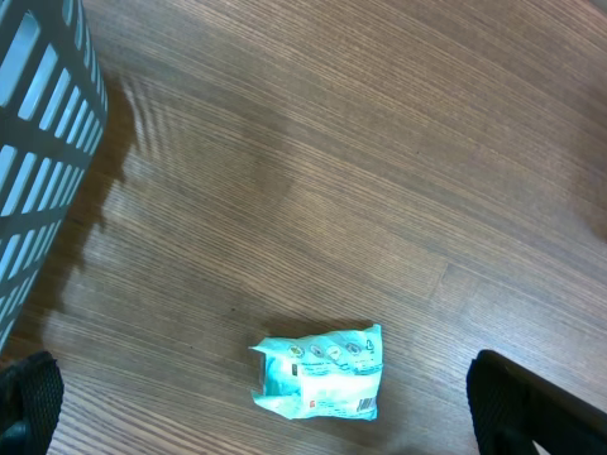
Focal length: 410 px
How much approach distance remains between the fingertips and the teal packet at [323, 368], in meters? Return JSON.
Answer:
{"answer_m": 0.167}
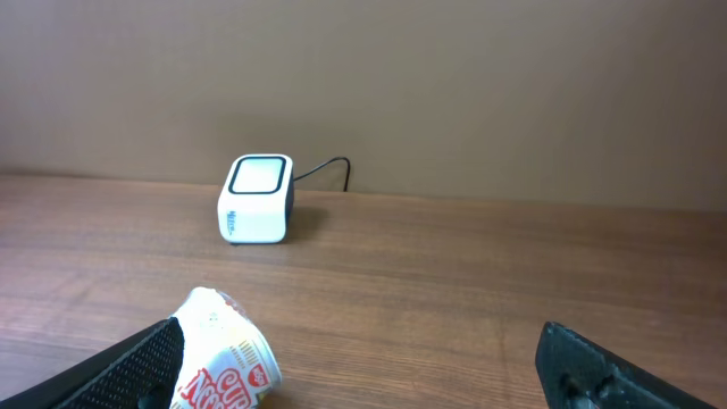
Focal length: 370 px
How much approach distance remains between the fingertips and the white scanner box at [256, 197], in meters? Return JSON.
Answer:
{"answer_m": 0.369}
